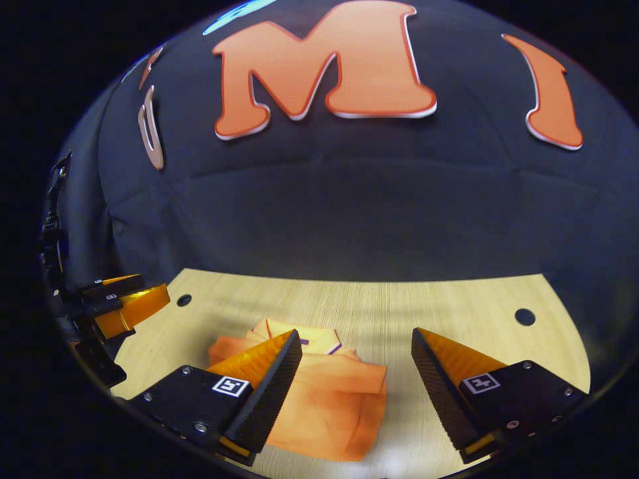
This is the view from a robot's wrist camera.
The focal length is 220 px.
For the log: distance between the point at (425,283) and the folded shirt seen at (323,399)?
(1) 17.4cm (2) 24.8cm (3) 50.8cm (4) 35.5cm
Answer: 4
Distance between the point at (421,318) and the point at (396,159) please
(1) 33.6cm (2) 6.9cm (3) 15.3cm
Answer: 1
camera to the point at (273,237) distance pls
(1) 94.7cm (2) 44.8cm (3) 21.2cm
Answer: 2
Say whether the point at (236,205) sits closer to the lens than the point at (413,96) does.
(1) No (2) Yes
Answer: 1
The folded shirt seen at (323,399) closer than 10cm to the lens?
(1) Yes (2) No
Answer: 2
